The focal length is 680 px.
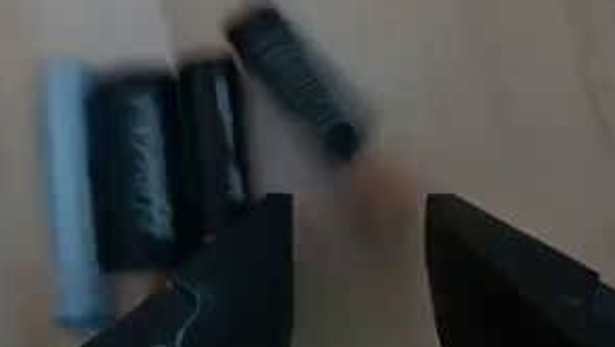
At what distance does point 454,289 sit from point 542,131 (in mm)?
37

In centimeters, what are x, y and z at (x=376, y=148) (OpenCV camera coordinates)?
(1.2, -0.4, 11.5)

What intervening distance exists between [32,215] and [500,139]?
80 mm

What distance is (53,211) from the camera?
0.106 meters

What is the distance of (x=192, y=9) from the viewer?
0.117 m

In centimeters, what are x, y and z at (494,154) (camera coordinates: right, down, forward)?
(3.1, -0.3, 11.5)

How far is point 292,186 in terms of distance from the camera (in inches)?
4.52

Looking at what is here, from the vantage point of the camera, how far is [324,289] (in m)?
0.113

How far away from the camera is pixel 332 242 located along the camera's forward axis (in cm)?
11.4

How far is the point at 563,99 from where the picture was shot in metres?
0.115

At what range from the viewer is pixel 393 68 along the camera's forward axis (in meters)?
0.116

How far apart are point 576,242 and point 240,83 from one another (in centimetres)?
6.0

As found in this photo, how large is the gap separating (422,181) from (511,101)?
0.066 feet

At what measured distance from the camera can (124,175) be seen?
10.4 cm

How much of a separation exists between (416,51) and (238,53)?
3.0cm

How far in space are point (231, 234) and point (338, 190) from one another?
0.030 m

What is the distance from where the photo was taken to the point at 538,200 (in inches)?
4.48

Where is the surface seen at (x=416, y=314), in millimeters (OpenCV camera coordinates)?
(17, 22, 113)
